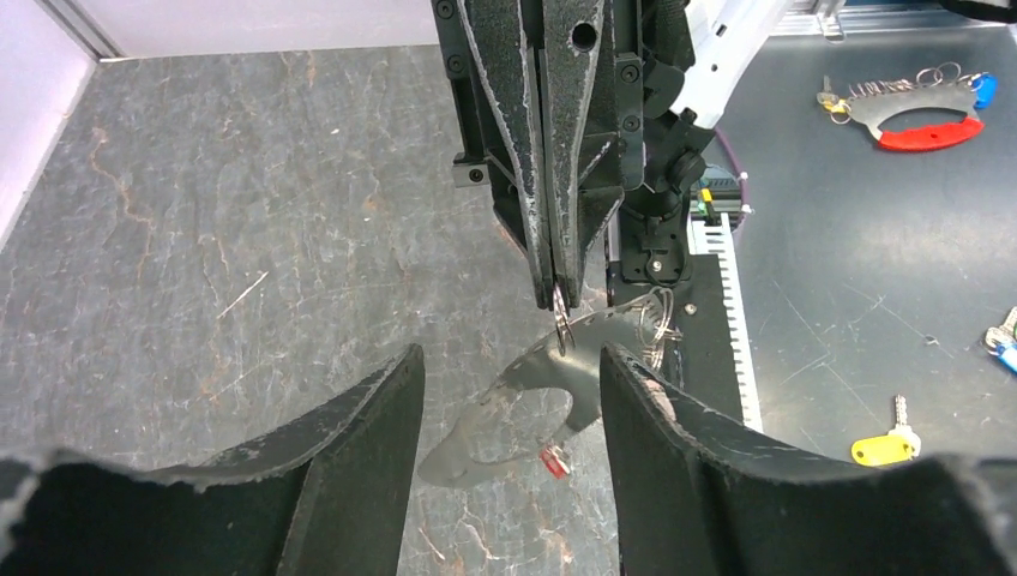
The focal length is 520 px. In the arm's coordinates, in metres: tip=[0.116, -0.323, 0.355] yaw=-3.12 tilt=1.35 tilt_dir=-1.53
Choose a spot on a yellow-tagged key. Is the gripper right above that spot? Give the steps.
Yellow-tagged key: pixel (880, 450)
Spot straight below the gripper: (551, 484)
Gap right in the picture ≈ 0.285 m
Gap up in the picture ≈ 0.021 m
Picture right, in the arm's axes = (cos(yaw), sin(yaw)) = (cos(-3.12), sin(-3.12)) = (-1.000, -0.022)
Picture up, in the arm's axes = (-sin(yaw), cos(yaw)) = (0.022, -1.000)
Move = gap right × picture right + gap up × picture up = 0.285 × (-1.000, -0.022) + 0.021 × (0.022, -1.000) = (-0.285, -0.027) m
New position = tip + move = (0.116, -0.323) + (-0.285, -0.027) = (-0.169, -0.350) m
Length of the move = √((-0.285)² + (-0.027)²) = 0.286 m
Lined up (within 0.02 m)? 0.286 ≥ 0.02, so no
